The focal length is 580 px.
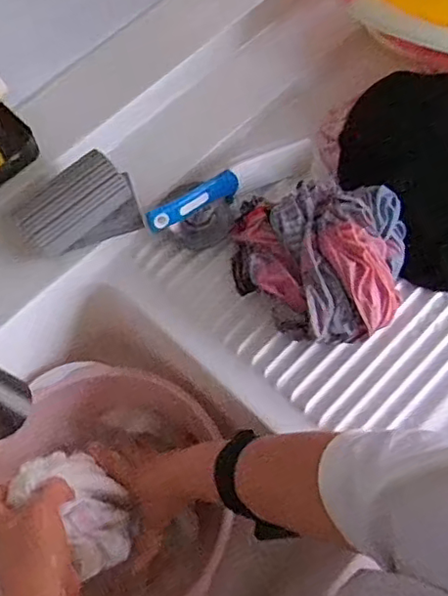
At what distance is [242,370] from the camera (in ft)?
1.886

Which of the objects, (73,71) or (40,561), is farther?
(73,71)

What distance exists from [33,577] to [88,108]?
498mm

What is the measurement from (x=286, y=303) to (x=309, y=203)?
4.02 inches

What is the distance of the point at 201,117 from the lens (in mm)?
719

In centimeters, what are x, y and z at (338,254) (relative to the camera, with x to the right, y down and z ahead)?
(10.4, -3.9, 53.0)

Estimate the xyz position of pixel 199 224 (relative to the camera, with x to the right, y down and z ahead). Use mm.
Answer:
(-28, -80, 632)

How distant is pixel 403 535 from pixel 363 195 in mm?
324

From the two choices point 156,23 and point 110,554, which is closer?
point 110,554

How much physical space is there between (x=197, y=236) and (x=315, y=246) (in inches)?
5.81

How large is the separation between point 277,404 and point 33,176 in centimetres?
35.3

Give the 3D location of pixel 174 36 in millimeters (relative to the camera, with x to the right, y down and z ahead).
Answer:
(-60, -313, 698)

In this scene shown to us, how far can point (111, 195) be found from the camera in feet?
1.877

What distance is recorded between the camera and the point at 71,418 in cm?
64.7

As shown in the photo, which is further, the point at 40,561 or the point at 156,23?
the point at 156,23

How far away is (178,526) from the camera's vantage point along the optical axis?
643 millimetres

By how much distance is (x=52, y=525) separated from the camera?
0.434m

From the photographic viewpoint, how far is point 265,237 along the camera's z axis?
56.9cm

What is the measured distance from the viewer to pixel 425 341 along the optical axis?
1.906ft

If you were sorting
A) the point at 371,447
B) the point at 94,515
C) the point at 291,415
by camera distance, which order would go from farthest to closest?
the point at 291,415, the point at 94,515, the point at 371,447

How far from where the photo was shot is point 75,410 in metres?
0.649

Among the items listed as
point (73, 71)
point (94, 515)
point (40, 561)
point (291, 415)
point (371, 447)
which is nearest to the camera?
point (371, 447)

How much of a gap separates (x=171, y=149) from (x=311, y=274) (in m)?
0.268
